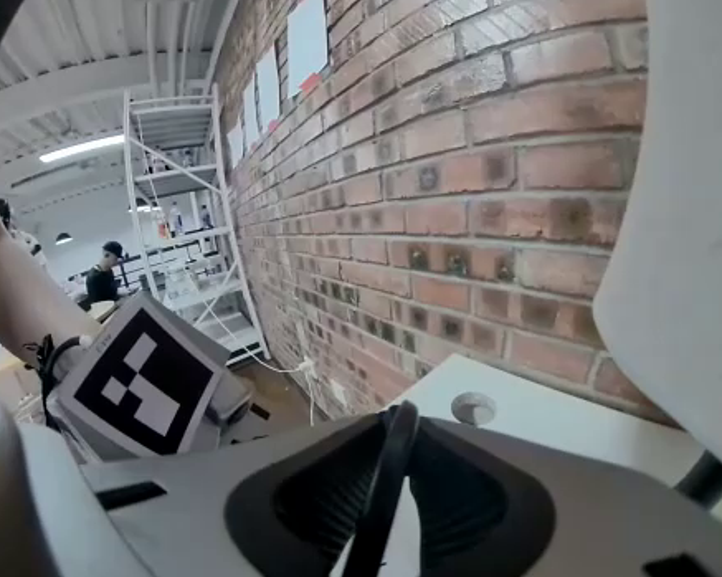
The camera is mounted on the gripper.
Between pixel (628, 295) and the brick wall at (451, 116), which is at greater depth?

The brick wall at (451, 116)

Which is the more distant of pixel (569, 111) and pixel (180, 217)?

Pixel (180, 217)

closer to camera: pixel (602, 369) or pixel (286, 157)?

Pixel (602, 369)

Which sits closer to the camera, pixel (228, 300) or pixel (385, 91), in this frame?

Pixel (385, 91)

